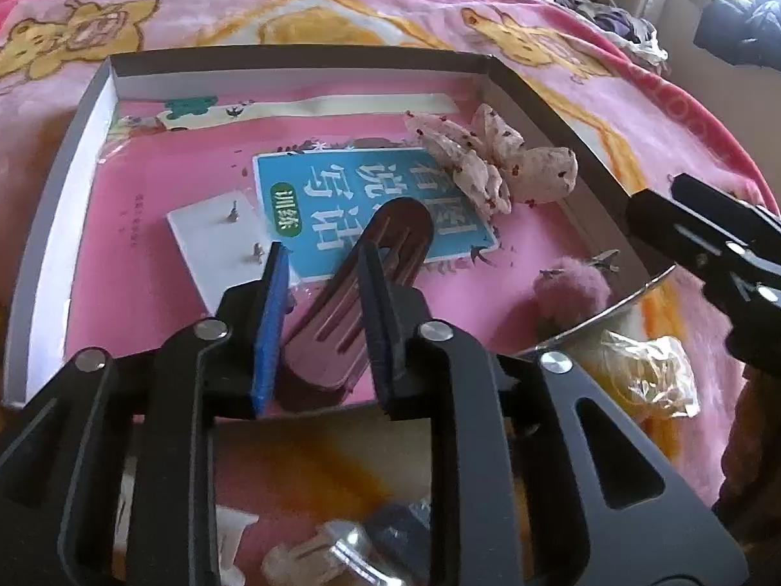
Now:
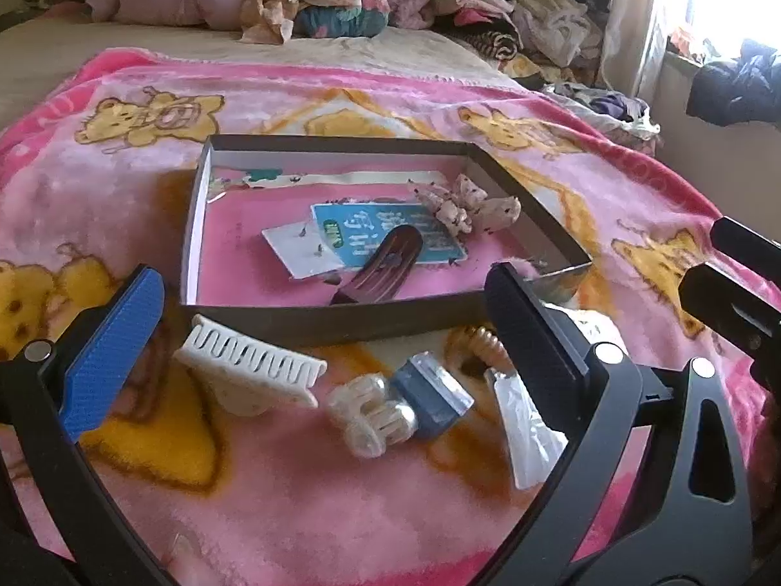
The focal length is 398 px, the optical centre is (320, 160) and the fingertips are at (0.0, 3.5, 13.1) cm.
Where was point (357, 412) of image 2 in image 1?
out of view
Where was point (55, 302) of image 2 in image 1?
out of view
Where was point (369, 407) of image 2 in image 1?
[335, 584]
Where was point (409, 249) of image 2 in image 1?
[414, 243]
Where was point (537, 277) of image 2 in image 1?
[614, 297]
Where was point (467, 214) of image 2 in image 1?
[502, 176]
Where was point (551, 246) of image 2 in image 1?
[620, 237]
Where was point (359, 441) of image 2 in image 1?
out of view
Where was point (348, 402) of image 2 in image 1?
[299, 579]
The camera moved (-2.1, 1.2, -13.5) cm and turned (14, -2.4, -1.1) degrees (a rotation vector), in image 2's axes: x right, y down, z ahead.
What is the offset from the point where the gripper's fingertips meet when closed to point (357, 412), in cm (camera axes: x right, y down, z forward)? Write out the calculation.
In image 1: out of view, so can't triangulate
Estimated depth ~ 16.0 cm
Right of the camera ~ 1.7 cm
Down from the camera ~ 11.9 cm
From the fingertips = (right, down, depth) - fingertips = (1.7, 11.9, 16.0) - (0.0, 3.5, 13.1) = (1.7, 8.4, 2.9) cm
Between the fingers? no
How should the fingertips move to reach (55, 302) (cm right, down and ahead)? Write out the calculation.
In image 1: out of view, so can't triangulate
Estimated depth ~ 20.5 cm
Right of the camera ~ -17.4 cm
Down from the camera ~ 9.3 cm
From the fingertips = (right, down, depth) - fingertips = (-17.4, 9.3, 20.5) - (0.0, 3.5, 13.1) = (-17.4, 5.8, 7.4) cm
Between the fingers? no
